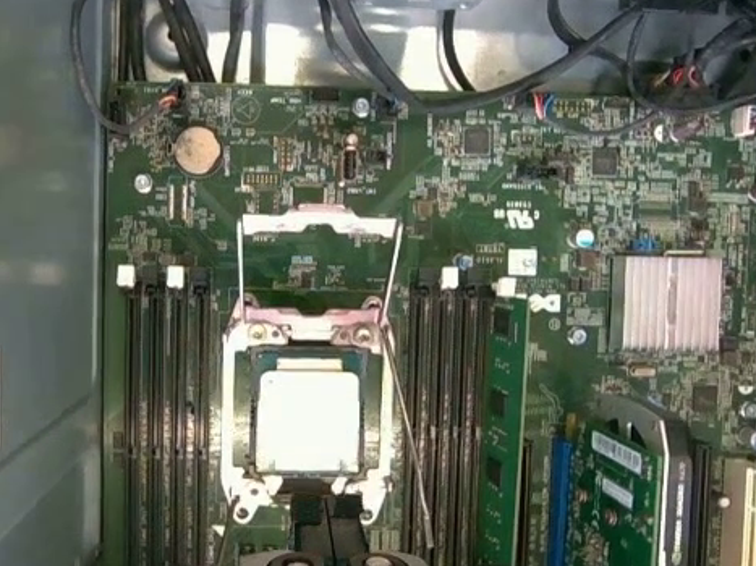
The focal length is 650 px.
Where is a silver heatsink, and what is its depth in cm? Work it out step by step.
Location: (667, 298)
Opposite edges: (612, 304), (721, 304)
Apparent span = 721 − 612 = 109 px
True span ≈ 4.6 cm
Distance = focal length × true span / apparent span = 650 × 4.6 / 109 = 27.4 cm
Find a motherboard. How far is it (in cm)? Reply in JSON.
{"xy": [486, 322], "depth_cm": 28.1}
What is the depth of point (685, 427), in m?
0.224
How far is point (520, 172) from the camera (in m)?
0.282
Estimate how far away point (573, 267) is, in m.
0.287
